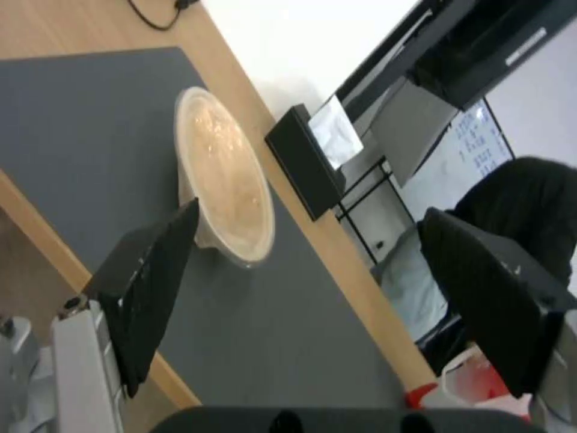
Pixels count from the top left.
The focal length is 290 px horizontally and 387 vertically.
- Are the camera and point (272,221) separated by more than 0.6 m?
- nope
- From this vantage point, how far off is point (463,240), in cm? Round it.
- Approximately 10 cm.
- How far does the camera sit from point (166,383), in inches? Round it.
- Point (166,383) sits about 11 in away.
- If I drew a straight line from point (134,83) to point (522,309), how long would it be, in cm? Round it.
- approx 45 cm
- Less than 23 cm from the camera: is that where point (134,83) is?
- nope
